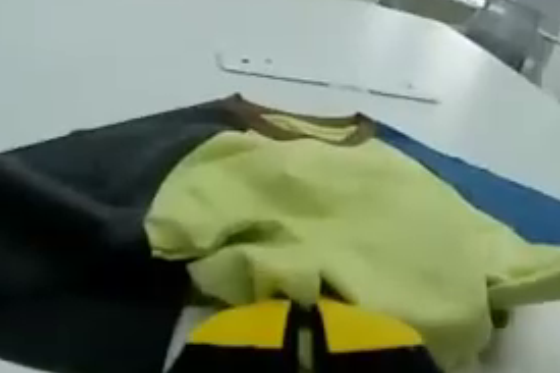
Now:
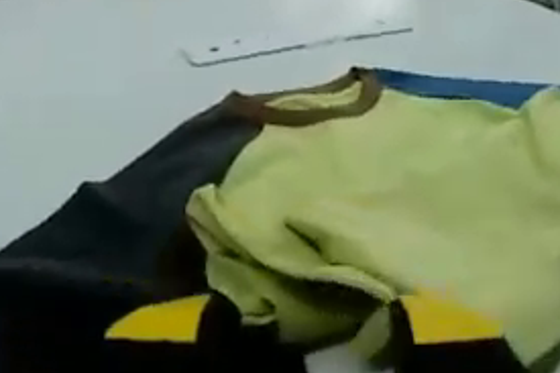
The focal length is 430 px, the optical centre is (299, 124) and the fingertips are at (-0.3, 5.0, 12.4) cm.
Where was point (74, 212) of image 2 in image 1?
[63, 147]
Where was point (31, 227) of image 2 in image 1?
[26, 145]
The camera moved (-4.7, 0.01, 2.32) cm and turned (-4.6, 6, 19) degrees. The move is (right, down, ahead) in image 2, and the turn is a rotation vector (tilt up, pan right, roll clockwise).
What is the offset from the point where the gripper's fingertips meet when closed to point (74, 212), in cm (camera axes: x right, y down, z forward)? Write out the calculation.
Same point in image 1: (63, 147)
Lens distortion: too large to triangulate
Depth ≈ 21.7 cm
Right of the camera ≈ -12.8 cm
Down from the camera ≈ 5.0 cm
Offset = (right, down, depth) - fingertips = (-12.8, 5.0, 21.7) - (-0.3, 5.0, 12.4) = (-12.5, 0.0, 9.3) cm
Would closing now pinch that exact spot? no
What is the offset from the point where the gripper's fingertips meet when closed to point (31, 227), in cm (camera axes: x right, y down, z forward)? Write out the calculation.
Same point in image 1: (26, 145)
Lens distortion: too large to triangulate
Depth ≈ 21.1 cm
Right of the camera ≈ -15.7 cm
Down from the camera ≈ 6.0 cm
Offset = (right, down, depth) - fingertips = (-15.7, 6.0, 21.1) - (-0.3, 5.0, 12.4) = (-15.4, 1.0, 8.7) cm
Would closing now pinch that exact spot? no
